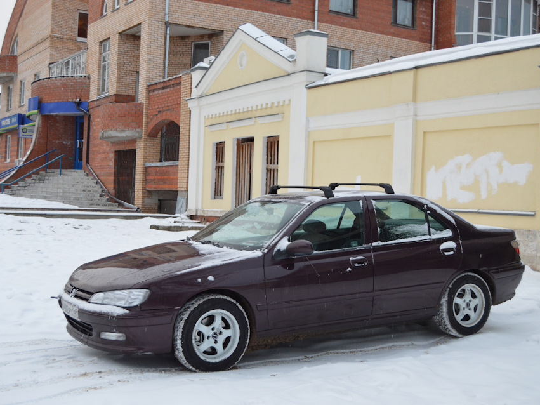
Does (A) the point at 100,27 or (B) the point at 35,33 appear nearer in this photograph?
(A) the point at 100,27

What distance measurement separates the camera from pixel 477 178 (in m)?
10.6

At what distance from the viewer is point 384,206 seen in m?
5.72

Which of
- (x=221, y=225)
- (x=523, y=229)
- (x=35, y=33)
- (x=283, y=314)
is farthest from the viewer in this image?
(x=35, y=33)

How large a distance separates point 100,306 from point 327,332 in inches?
77.9

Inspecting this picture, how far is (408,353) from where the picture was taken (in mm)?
5339

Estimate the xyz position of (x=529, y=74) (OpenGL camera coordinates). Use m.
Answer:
(4.28, 2.11, -9.80)

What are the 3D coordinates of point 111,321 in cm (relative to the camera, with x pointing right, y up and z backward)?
(-120, -90, -446)

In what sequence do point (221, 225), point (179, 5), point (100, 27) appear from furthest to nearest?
point (100, 27) → point (179, 5) → point (221, 225)

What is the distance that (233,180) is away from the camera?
1684 cm

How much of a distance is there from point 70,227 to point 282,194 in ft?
32.4

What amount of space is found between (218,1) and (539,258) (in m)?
16.1

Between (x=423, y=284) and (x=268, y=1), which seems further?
(x=268, y=1)

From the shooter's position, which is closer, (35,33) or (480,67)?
(480,67)

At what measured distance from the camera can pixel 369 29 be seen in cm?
2519

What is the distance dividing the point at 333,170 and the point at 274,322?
28.8ft

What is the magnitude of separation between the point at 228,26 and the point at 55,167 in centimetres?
1301

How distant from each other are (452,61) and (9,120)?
30057mm

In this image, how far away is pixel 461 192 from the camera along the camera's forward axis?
1085 centimetres

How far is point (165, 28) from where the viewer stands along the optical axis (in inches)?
848

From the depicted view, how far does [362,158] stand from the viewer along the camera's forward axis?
1266 cm

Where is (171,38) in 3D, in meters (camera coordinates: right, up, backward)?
(-3.98, 6.60, -23.65)

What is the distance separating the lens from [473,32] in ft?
78.1
